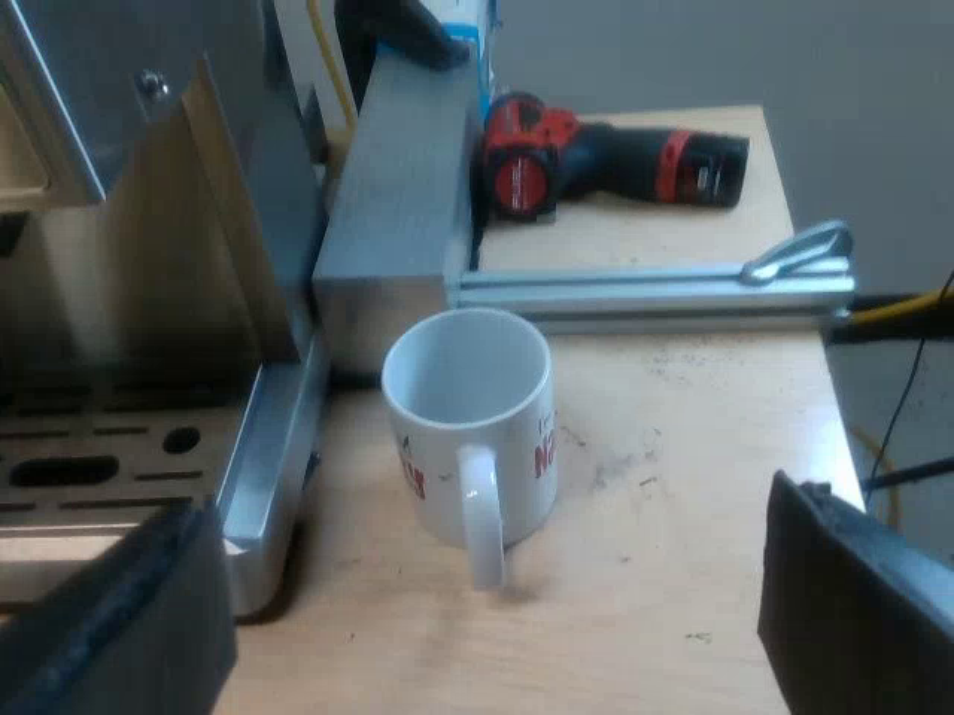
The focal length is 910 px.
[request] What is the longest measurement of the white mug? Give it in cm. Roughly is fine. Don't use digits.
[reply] fourteen centimetres
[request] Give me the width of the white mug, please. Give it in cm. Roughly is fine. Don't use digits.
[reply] seven centimetres
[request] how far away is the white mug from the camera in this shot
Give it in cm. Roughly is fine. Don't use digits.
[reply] forty centimetres
